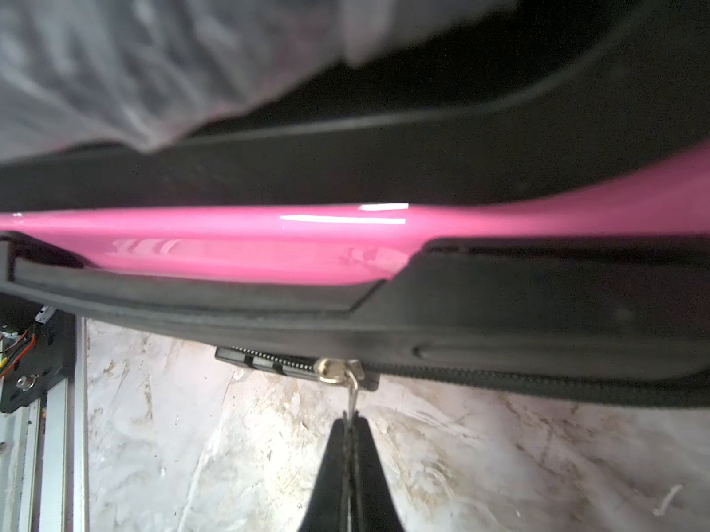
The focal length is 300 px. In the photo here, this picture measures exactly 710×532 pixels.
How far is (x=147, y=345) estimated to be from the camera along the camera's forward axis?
269 millimetres

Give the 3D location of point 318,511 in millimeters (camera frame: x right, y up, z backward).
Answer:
(-8, -47, -62)

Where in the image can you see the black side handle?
[206, 291]

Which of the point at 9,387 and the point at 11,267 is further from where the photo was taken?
the point at 9,387

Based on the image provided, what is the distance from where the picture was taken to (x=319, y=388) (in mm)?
208

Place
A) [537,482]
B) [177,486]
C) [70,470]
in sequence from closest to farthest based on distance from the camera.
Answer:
[537,482], [177,486], [70,470]

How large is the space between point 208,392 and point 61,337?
0.19 metres

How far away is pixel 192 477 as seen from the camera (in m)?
0.20

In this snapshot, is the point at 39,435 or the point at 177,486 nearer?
the point at 177,486

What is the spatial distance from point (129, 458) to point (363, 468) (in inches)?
9.76

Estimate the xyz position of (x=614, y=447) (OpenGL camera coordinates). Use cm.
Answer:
(13.1, -8.6, -15.3)

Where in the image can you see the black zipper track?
(530,382)

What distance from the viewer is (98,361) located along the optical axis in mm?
278

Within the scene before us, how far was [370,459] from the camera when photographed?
0.248 ft

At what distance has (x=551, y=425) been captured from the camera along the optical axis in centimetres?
16.4

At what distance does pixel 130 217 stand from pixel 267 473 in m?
0.19

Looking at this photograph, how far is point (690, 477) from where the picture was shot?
0.465 ft

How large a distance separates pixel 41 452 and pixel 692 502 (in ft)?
1.44

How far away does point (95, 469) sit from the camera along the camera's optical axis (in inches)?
9.01
